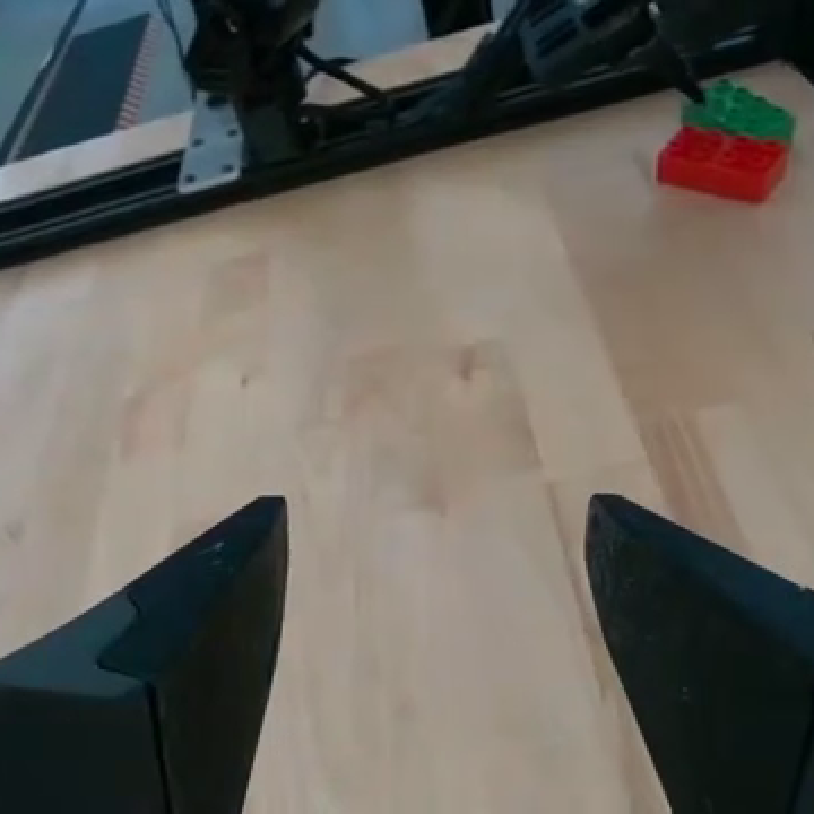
- Would you mind estimating how wide the red block at <726, 166> is?
- roughly 3.9 cm
- What does the red block at <726, 166> measure lengthwise?
- Around 6.9 cm, longest side.
- The red block at <726, 166> from the green studded block at <738, 114>, distance?
- Estimated: 4.6 cm.
- What's the depth of the red block at <726, 166> in this frame?
- About 42.2 cm from the camera.
- I'd like the distance from the camera to the green studded block at <738, 114>.
- Estimated at 44.1 cm.
